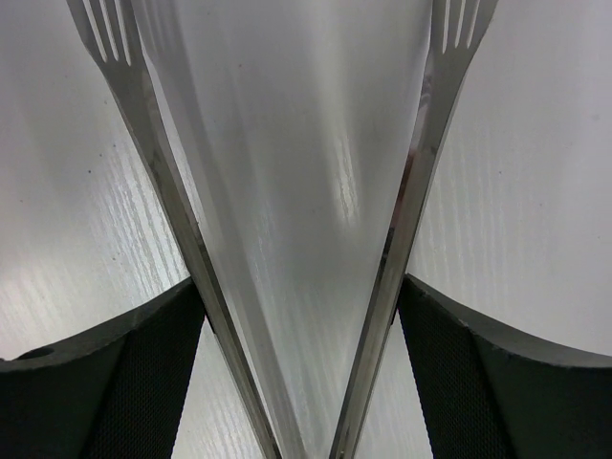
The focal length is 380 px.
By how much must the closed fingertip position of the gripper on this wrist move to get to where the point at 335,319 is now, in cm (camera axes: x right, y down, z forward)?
(1.5, 1.8, 1.2)

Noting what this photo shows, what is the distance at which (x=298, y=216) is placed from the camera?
0.478ft

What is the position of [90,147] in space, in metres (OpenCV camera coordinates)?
(-0.077, -0.030, 0.133)

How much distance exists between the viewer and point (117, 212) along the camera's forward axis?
141mm

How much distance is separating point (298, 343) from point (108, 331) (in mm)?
90

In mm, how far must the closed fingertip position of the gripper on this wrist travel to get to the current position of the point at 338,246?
21

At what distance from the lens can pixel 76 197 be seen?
0.14m

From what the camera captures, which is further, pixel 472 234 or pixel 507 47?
pixel 472 234

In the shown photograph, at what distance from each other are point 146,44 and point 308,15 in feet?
0.18

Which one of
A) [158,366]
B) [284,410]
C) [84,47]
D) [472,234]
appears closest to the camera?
[158,366]

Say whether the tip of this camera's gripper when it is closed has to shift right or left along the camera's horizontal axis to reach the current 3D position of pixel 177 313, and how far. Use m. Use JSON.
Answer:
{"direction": "left", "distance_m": 0.038}

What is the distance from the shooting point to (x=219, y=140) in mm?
135

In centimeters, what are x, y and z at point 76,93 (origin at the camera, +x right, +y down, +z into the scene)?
(-7.8, -4.7, 12.7)

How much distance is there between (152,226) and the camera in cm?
14.3

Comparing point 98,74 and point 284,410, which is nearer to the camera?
point 98,74

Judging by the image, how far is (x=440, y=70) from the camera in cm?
13.3

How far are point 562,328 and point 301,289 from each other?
0.12 metres

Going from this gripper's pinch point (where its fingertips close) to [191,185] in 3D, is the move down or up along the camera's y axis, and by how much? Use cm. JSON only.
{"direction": "up", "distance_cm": 3.8}

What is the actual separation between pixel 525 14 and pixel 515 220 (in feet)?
0.25

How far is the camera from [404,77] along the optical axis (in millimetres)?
133

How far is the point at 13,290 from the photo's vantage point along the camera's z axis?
0.483 feet

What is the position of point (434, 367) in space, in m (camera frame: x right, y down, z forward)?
(0.037, 0.039, 0.107)

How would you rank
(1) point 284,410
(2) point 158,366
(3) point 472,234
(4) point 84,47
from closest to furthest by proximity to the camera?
(2) point 158,366 < (4) point 84,47 < (3) point 472,234 < (1) point 284,410

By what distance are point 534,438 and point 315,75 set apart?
0.12m

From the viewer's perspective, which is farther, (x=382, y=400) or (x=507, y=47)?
(x=382, y=400)

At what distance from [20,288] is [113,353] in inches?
3.95

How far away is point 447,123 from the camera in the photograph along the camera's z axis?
139 millimetres
